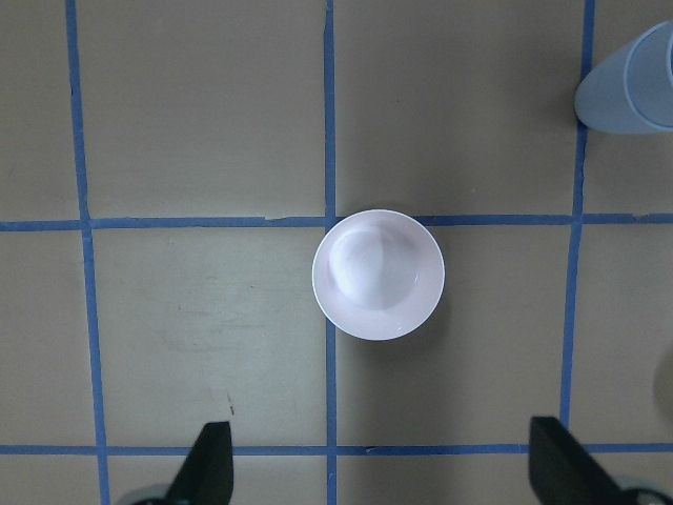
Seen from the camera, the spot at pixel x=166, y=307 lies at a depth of 48.5 cm.
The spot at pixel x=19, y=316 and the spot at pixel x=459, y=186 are 45.4 cm apart.
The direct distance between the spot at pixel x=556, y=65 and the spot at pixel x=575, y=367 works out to 29.5 cm.
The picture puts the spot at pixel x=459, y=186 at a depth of 46.8 cm.
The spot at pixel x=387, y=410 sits 49.9 cm from the camera.
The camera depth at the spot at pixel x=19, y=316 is 48.7 cm.
